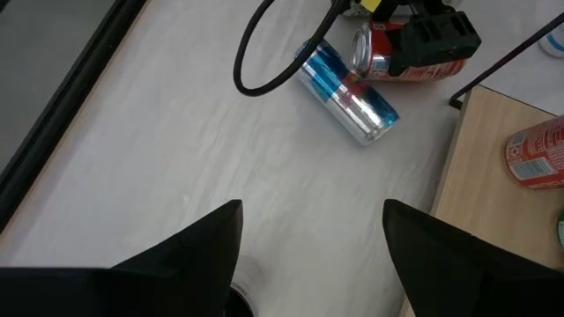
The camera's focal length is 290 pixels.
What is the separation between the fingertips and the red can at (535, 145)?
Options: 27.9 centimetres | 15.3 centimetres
27.9 centimetres
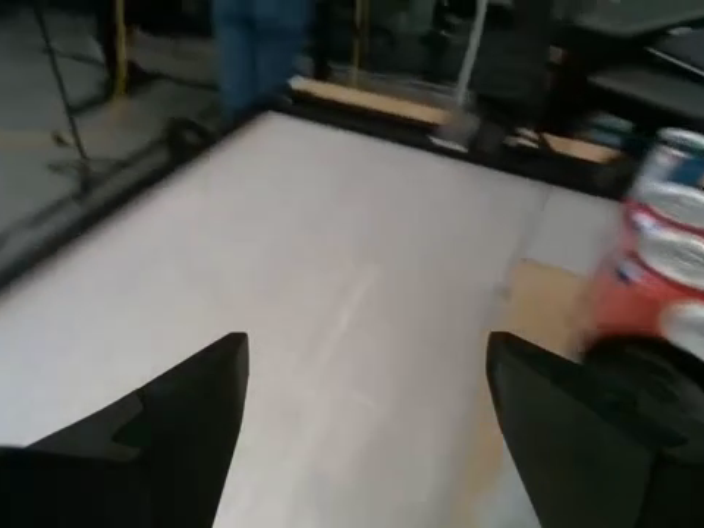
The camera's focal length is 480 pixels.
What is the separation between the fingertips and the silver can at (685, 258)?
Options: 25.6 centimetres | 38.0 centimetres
25.6 centimetres
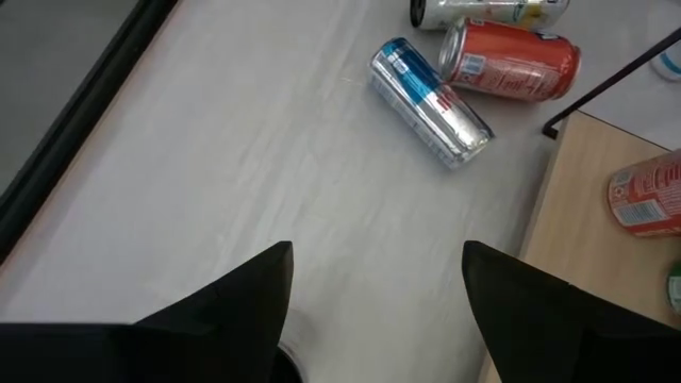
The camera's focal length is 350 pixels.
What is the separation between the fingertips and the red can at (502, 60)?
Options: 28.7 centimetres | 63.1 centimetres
28.7 centimetres
